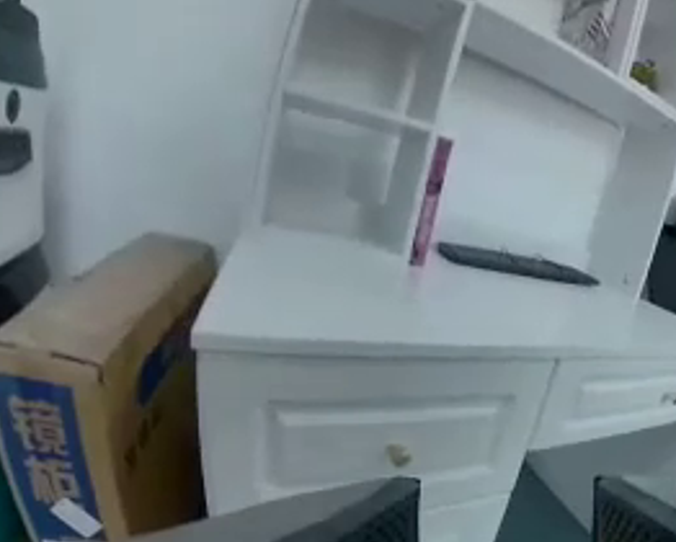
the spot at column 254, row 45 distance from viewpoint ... 902 millimetres
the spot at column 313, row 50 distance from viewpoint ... 885 millimetres
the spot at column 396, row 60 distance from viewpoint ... 894 millimetres
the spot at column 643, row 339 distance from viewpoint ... 485 millimetres
